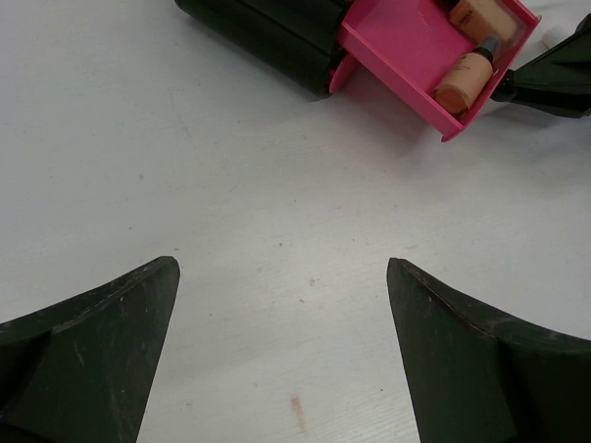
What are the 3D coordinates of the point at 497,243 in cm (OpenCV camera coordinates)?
(20.0, 2.2, 37.8)

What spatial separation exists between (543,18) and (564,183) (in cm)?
23.8

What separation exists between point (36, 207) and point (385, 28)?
0.369 m

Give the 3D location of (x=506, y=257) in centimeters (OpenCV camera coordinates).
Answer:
(20.6, 3.5, 37.4)

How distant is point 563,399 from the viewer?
53 millimetres

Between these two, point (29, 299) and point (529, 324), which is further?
point (29, 299)

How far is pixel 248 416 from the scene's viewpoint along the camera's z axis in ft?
1.011

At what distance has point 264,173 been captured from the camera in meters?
0.382

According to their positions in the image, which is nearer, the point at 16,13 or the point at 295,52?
the point at 295,52

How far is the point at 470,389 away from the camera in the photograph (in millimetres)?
78

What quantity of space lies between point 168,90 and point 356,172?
0.707ft

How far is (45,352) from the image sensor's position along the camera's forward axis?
7.4 cm

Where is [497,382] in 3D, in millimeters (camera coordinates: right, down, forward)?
(36, 28, 67)

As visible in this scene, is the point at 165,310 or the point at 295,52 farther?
the point at 295,52

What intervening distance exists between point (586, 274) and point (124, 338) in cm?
42.9

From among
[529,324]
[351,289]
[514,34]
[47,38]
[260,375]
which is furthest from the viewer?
[47,38]

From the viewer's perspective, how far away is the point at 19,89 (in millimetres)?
390

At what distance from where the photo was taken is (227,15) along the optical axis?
380 millimetres

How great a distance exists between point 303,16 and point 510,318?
0.315m

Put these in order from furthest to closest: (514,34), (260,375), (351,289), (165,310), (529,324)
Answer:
(514,34), (351,289), (260,375), (165,310), (529,324)

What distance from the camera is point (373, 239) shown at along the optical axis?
0.368 meters

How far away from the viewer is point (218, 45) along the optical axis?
0.430m

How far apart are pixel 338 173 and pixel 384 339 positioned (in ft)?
0.538
